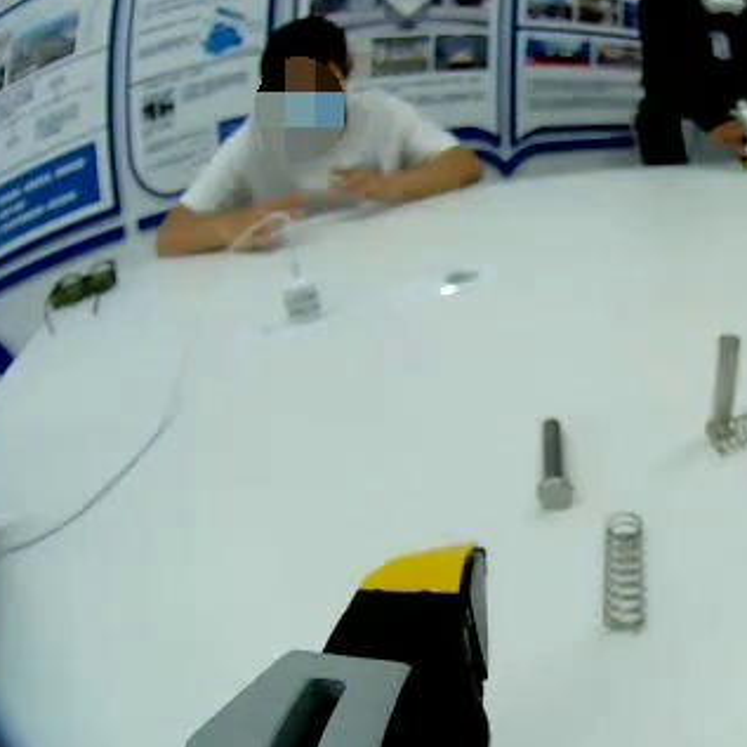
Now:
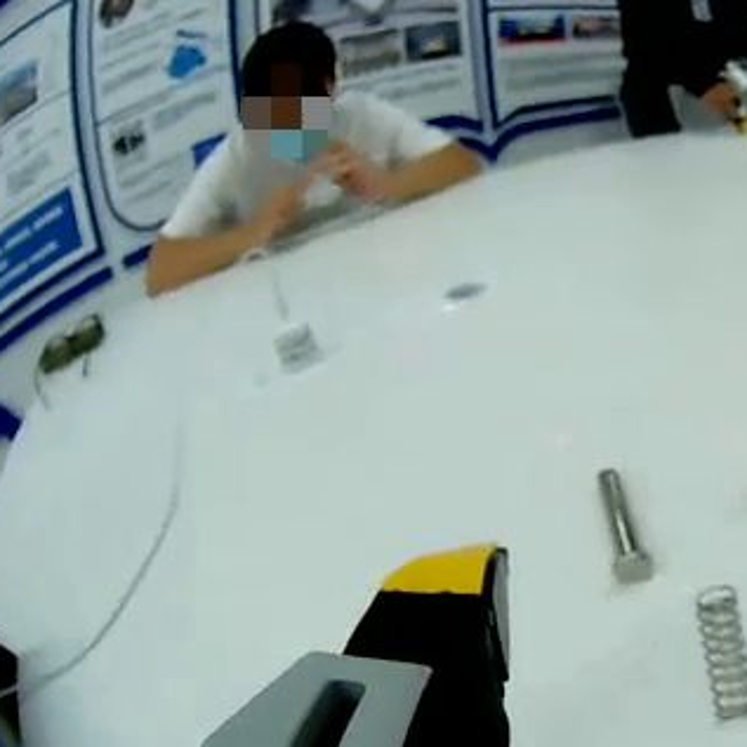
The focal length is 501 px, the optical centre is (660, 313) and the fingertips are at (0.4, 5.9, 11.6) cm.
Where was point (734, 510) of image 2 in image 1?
[662, 465]
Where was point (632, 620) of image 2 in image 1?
[550, 543]
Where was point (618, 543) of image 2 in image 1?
[549, 474]
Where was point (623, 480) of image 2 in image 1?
[564, 430]
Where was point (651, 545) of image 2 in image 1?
[576, 479]
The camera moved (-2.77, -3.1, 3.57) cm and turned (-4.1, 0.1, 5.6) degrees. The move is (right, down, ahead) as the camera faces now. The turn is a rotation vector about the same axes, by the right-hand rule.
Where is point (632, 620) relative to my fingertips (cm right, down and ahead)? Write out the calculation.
Match in image 1: (550, 543)
Lens distortion: too large to triangulate
Depth by eye ≈ 16.5 cm
Right of the camera ≈ -1.1 cm
Down from the camera ≈ 11.7 cm
From the fingertips = (right, down, depth) − fingertips = (-1.1, 11.7, 16.5) − (0.4, 5.9, 11.6) = (-1.5, 5.8, 4.9) cm
Between the fingers? no
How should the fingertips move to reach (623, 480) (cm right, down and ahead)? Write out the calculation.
Match in image 1: (564, 430)
Lens distortion: small
With the camera's turn undone = (564, 430) rotated by (4.1, -0.1, -5.6) degrees = (574, 402)
Parallax in y = 402 − 480 = -78 px
Pixels from centre = 402 − 313 = 89 px
Depth = (focal length × move down − pixels from centre × move ahead) / parallax = (501 × (-3.1) − 89 × 3.57) / (-78) = (-1553.1 − 317.73) / (-78) = -1870.83 / (-78) = 24.0 cm
Right of the camera ≈ -1.8 cm
Down from the camera ≈ 8.4 cm
From the fingertips = (right, down, depth) − fingertips = (-1.8, 8.4, 24.0) − (0.4, 5.9, 11.6) = (-2.2, 2.5, 12.4) cm
Between the fingers? no
